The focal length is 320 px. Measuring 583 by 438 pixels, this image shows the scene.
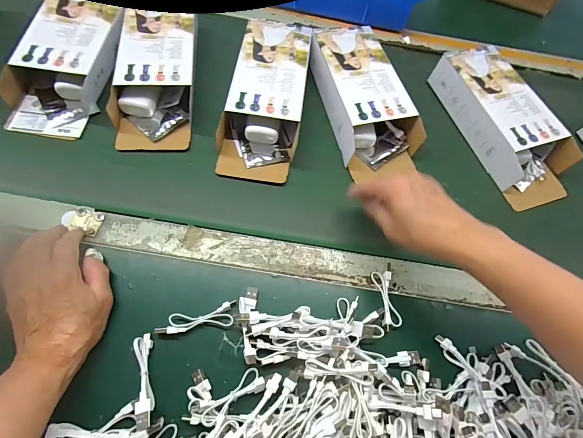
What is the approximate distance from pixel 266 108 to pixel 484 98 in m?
0.31

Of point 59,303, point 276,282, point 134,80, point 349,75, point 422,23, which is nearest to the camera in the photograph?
point 59,303

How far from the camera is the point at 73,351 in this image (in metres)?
0.28

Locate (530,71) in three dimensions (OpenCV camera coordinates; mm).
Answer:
(428, -264, 572)

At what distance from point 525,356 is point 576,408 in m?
0.05

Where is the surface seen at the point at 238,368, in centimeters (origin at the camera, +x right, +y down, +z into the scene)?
(-5.3, 14.9, 31.8)

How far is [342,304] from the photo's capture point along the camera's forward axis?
35.1 centimetres

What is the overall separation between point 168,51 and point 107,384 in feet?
1.33

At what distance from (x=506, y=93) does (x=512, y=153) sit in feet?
0.34

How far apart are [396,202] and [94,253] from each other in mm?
315

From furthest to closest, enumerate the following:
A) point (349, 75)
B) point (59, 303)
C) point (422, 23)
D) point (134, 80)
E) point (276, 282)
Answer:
point (422, 23) → point (349, 75) → point (134, 80) → point (276, 282) → point (59, 303)

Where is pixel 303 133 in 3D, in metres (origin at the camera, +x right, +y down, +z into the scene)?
(0.018, -0.123, 0.461)

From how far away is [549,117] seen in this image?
446mm

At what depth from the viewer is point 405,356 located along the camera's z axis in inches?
13.01

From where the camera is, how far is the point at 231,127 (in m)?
0.45

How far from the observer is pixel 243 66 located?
1.442 feet

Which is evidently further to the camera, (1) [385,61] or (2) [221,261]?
(1) [385,61]

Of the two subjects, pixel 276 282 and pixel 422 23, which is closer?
pixel 276 282

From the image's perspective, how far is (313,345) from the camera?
0.31 m

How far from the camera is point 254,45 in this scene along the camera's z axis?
45.8 centimetres

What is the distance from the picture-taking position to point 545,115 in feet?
1.47

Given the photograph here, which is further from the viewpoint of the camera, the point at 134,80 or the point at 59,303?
the point at 134,80

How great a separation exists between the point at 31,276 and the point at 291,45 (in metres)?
0.42
